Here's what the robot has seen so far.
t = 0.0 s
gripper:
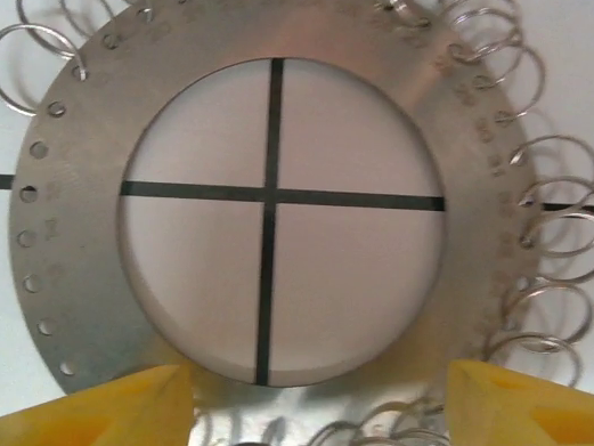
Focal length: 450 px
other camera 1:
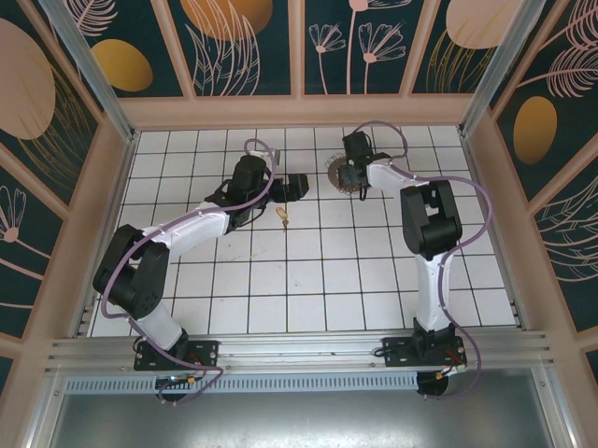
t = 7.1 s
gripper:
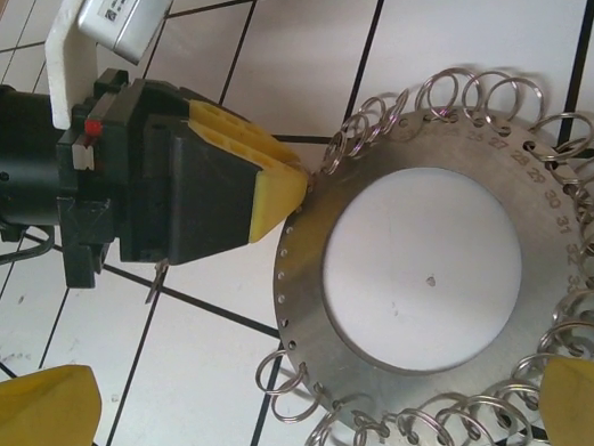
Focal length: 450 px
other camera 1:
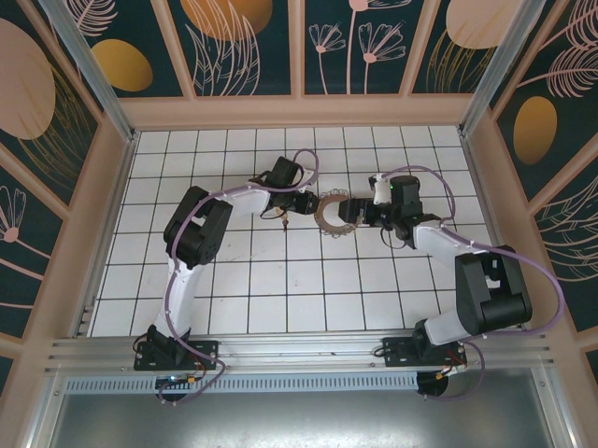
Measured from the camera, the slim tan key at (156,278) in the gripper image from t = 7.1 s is 0.28 m away.
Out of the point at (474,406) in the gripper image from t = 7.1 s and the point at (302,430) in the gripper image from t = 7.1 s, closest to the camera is the point at (474,406) in the gripper image from t = 7.1 s.
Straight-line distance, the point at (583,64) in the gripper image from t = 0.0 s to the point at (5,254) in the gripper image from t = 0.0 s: 0.17 m.
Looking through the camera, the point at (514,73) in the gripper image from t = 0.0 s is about 0.13 m away.
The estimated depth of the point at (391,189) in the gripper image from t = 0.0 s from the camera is 0.12 m.
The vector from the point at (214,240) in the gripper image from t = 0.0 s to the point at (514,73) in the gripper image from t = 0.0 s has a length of 0.10 m.
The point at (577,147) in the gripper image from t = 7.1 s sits 0.16 m from the camera.
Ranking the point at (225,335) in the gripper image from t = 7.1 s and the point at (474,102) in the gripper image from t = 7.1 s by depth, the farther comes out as the point at (225,335) in the gripper image from t = 7.1 s.
